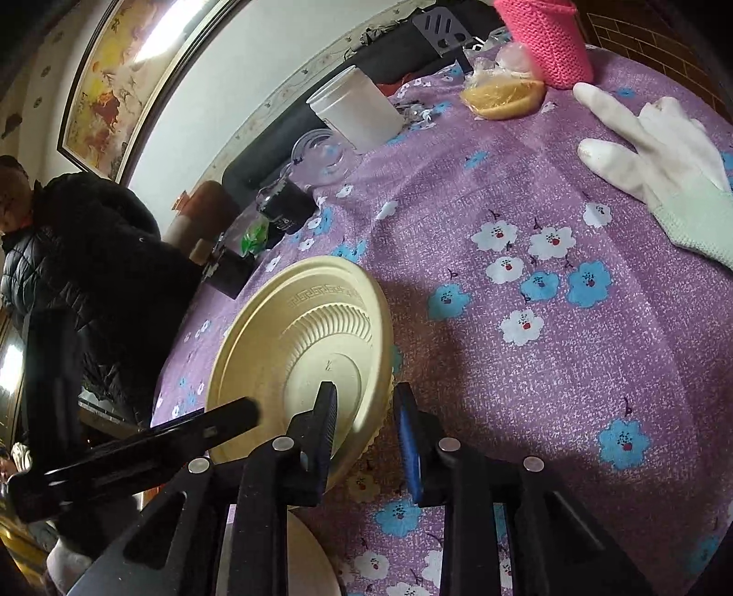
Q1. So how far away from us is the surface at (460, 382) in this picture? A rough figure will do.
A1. 12cm

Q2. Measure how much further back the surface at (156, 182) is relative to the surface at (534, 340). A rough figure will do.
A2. 141cm

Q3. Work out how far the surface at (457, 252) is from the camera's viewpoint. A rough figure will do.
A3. 16cm

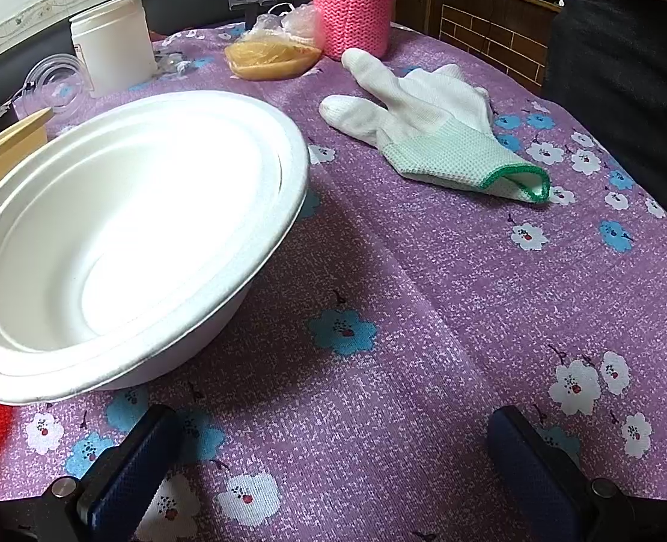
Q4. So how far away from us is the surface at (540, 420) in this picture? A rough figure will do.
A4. 11cm

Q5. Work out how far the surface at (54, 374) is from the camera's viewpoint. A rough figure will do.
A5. 6cm

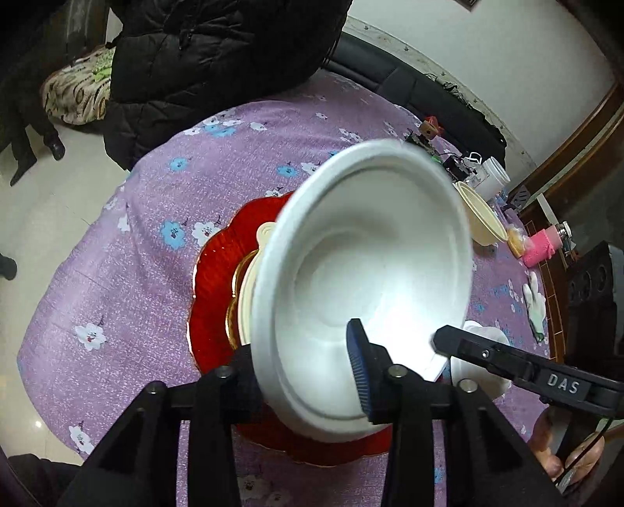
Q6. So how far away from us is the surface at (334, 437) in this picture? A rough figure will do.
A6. 9cm

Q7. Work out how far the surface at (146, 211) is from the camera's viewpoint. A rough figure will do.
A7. 16cm

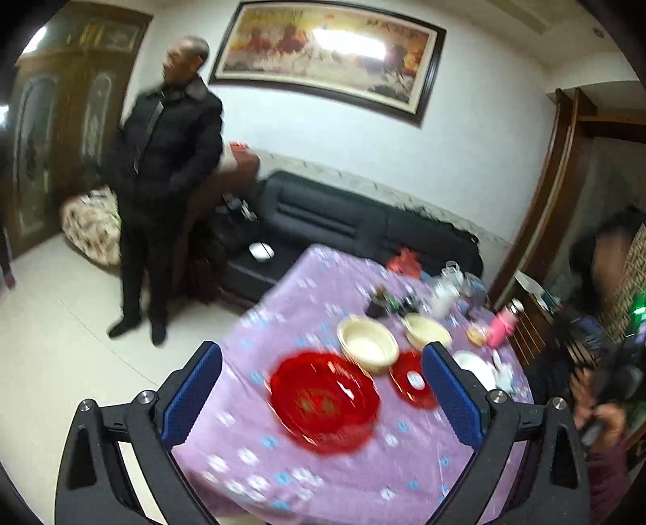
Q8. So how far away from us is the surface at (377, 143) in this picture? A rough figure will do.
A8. 170cm

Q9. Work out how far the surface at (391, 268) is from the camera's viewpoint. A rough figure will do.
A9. 148cm

